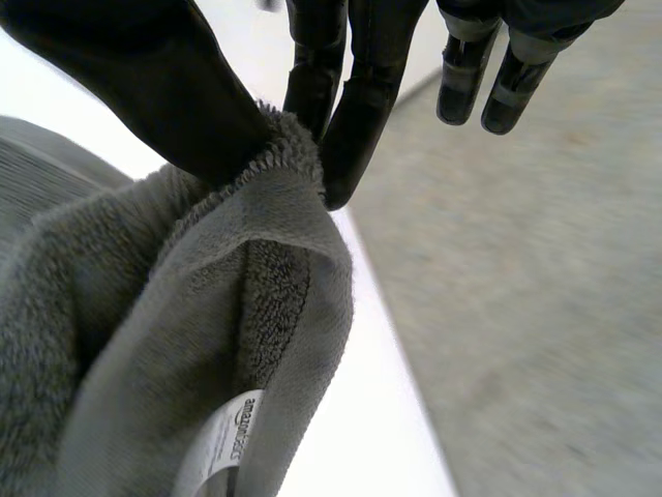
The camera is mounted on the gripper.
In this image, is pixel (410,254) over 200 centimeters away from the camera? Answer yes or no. No.
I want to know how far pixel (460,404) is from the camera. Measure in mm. 599 millimeters.
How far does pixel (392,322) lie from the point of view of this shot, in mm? 709 millimeters.
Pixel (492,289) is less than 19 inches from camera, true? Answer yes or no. No.
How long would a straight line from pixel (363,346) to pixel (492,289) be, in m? 0.233 meters.
